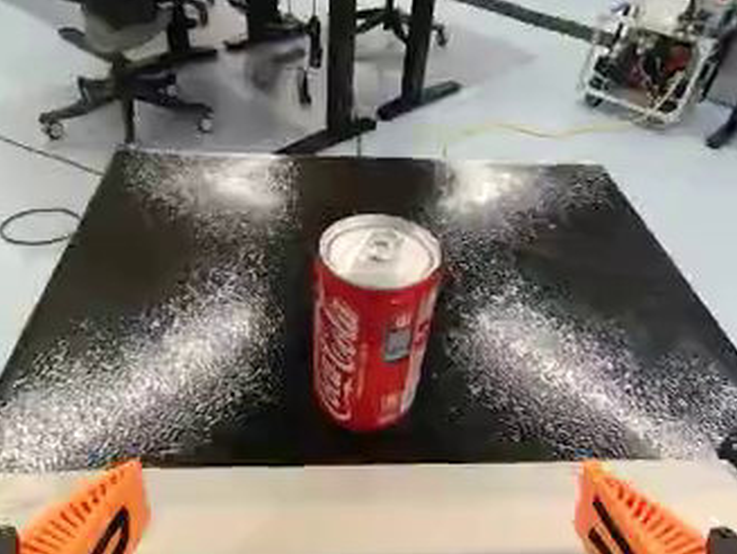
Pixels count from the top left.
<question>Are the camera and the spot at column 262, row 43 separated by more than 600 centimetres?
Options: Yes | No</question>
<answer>No</answer>
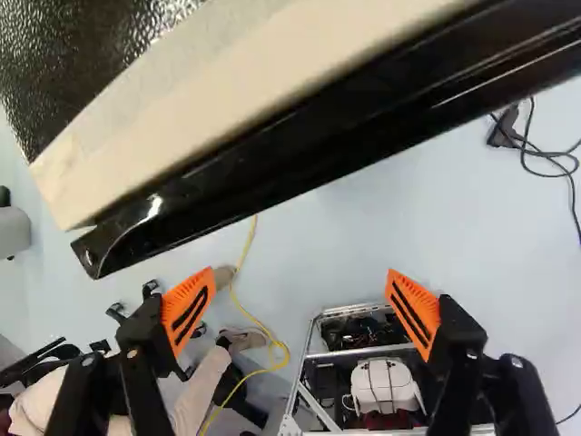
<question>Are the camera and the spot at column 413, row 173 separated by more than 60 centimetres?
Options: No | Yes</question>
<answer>Yes</answer>
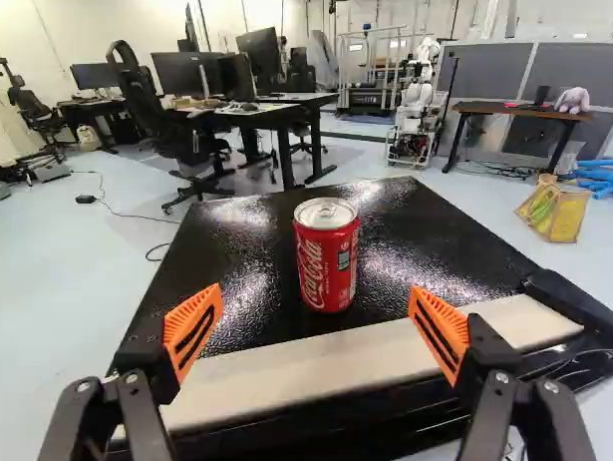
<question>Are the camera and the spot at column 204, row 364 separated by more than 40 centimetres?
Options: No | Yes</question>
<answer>No</answer>
